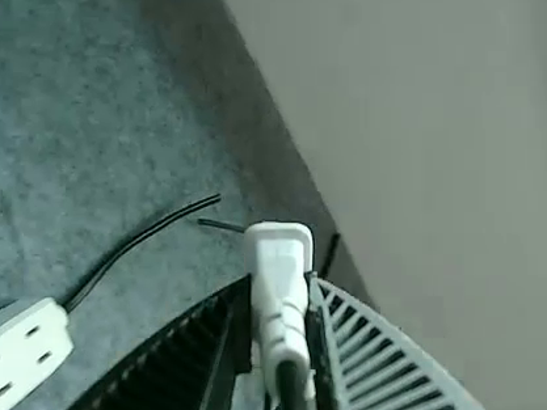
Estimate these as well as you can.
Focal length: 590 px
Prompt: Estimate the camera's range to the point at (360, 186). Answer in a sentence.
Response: The point at (360, 186) has a depth from the camera of 52.8 centimeters.

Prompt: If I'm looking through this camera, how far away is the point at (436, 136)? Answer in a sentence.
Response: In camera coordinates, the point at (436, 136) has a depth of 46.9 centimeters.

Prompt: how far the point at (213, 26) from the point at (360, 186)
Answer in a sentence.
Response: Taking depth into account, the point at (213, 26) and the point at (360, 186) are 19.4 centimeters apart.

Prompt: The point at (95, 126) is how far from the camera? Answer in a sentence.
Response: The point at (95, 126) appears at a camera distance of 30.7 centimeters.

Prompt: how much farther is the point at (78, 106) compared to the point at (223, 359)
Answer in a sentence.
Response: In this image, the point at (78, 106) is behind the point at (223, 359) by roughly 19.2 centimeters.

